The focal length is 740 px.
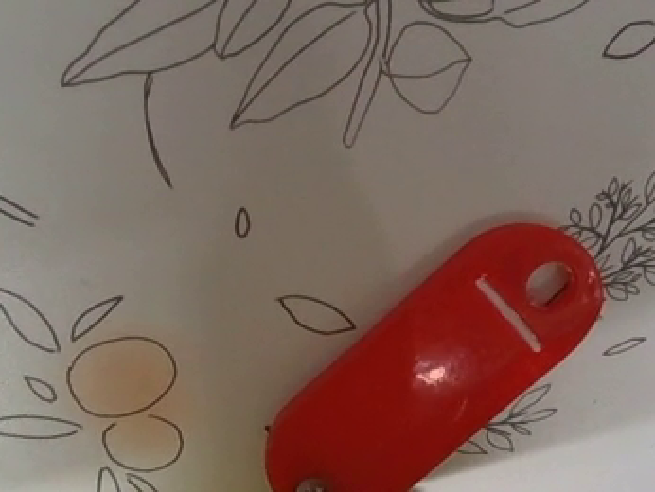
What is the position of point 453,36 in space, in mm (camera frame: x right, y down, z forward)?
(13, -22, 79)

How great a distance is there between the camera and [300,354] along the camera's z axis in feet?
0.299

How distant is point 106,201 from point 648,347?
0.073 m

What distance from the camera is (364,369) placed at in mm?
91

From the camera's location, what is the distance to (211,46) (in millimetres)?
75

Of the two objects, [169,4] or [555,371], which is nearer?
[169,4]

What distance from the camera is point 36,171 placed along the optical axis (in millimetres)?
77

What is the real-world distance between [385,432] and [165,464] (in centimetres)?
2.8

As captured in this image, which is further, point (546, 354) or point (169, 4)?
point (546, 354)

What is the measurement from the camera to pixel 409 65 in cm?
8.0

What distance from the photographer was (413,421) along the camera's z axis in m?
0.094

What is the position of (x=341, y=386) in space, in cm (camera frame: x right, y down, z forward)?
(0.2, 1.7, 9.2)

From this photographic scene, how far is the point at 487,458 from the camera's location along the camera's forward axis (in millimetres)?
103

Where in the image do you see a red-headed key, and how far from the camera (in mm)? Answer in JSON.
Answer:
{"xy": [430, 371], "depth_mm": 91}

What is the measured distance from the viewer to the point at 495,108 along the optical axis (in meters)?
0.083

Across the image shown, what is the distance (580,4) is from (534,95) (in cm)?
1.1
